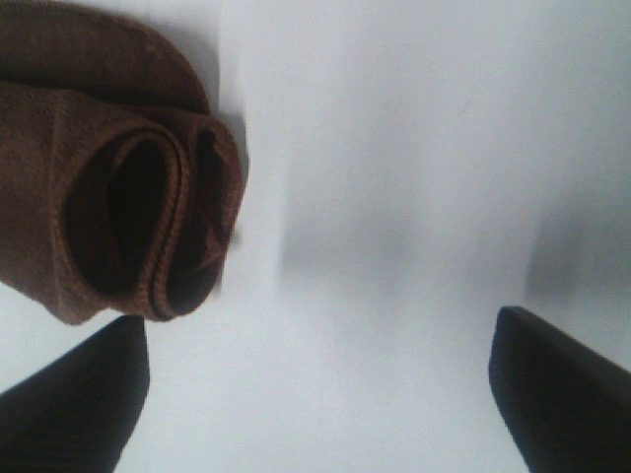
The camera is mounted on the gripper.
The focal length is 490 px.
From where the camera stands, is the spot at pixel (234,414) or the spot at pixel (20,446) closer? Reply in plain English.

The spot at pixel (20,446) is nearer the lens.

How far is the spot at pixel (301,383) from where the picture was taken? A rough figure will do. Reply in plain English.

The camera is 7 inches from the spot at pixel (301,383).

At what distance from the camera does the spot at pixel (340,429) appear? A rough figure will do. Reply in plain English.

Roughly 7 inches from the viewpoint.

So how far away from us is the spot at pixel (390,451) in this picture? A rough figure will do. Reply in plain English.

That's 7 inches.

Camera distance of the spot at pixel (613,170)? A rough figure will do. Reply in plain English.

Depth: 5 inches.

